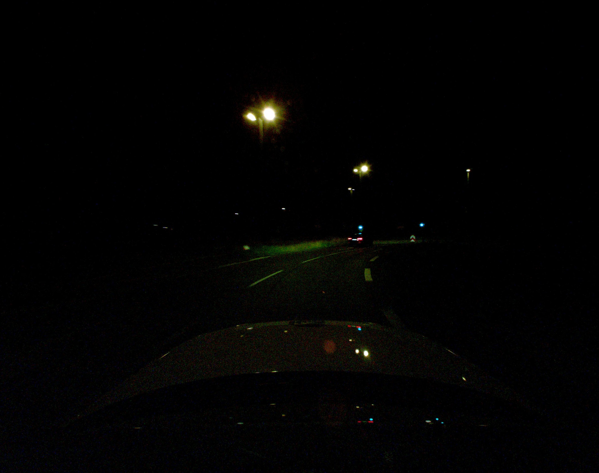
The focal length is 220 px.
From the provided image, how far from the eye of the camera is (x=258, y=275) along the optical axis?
8.23 metres

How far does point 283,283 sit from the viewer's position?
7047 millimetres

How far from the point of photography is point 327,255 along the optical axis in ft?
53.9

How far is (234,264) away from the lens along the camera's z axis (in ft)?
36.3

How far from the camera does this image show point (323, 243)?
79.4 feet

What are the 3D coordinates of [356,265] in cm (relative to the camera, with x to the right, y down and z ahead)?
(264, 151, 1122)

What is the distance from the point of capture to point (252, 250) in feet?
52.8

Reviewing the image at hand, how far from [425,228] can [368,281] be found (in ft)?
173

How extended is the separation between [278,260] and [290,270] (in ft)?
11.8

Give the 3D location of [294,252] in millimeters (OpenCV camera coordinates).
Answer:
(-792, 1387, 18492)

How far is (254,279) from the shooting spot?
24.8 feet

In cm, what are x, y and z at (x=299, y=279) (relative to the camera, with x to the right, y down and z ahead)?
(-15, 150, 770)

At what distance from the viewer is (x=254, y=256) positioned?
16.0 meters

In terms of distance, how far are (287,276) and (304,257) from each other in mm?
6829

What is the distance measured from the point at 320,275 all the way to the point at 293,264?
3.53 m

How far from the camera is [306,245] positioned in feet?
69.9
